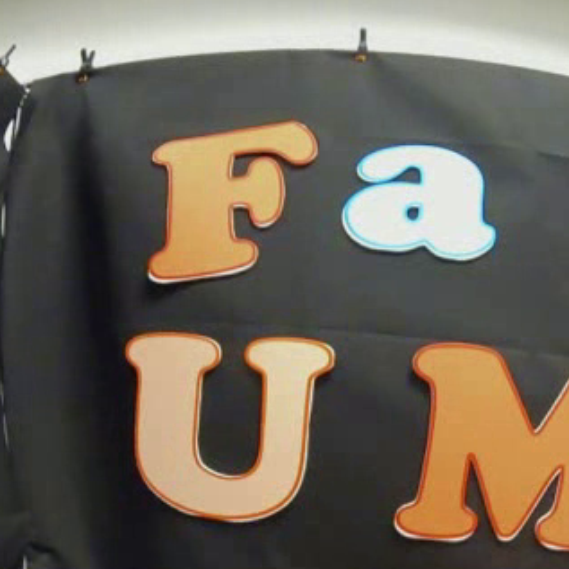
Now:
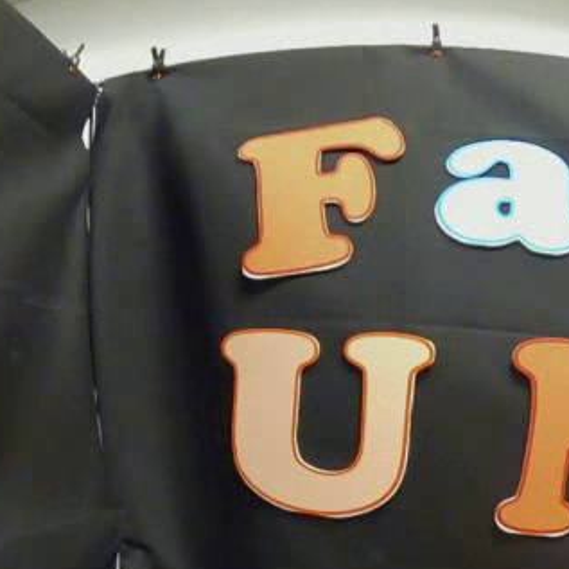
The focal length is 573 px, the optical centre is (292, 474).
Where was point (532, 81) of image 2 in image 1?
[454, 87]
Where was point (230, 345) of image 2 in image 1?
[134, 349]
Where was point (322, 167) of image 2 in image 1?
[233, 171]
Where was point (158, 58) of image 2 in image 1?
[87, 60]
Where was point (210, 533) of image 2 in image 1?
[117, 537]
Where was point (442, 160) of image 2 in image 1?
[353, 165]
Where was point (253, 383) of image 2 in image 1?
[156, 387]
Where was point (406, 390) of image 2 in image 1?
[305, 395]
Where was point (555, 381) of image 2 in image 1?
[455, 386]
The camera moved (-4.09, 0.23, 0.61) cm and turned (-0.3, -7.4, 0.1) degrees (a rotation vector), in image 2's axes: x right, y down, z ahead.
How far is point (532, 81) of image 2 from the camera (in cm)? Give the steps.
Match in image 1: (454, 87)
Lens distortion: too large to triangulate
Depth by eye ~ 69.7 cm
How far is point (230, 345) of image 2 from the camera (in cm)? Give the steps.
Match in image 1: (134, 349)
Lens distortion: too large to triangulate
Depth by eye ~ 88.8 cm
